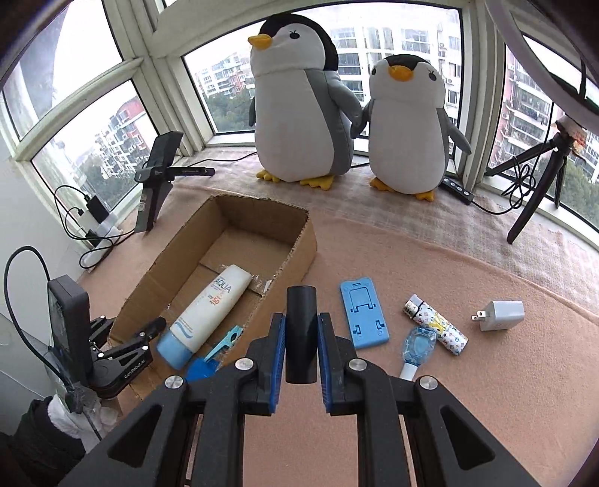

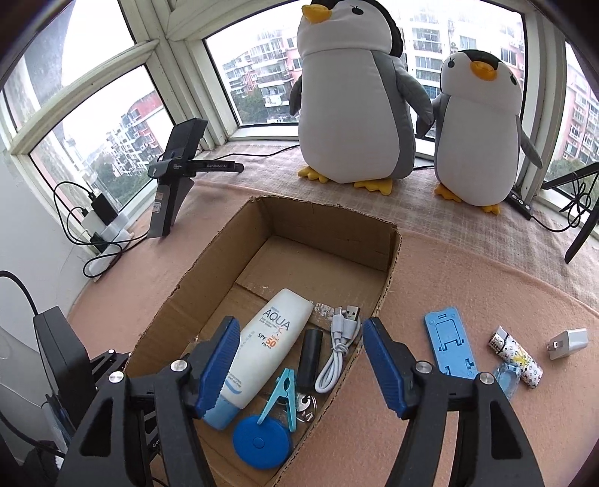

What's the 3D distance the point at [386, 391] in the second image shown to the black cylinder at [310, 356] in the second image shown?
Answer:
about 0.112 meters
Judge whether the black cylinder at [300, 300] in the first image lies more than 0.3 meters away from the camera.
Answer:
no
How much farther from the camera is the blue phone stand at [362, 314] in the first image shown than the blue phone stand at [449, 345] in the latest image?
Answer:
0.064 meters
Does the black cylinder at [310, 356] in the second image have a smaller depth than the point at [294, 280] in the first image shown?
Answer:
yes
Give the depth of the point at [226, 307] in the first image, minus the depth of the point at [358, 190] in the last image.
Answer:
-0.071 meters
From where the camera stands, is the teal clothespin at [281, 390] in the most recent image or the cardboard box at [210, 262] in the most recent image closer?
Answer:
the teal clothespin
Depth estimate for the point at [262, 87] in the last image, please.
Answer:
about 0.413 meters
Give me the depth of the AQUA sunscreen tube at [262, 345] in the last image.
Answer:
about 0.179 meters
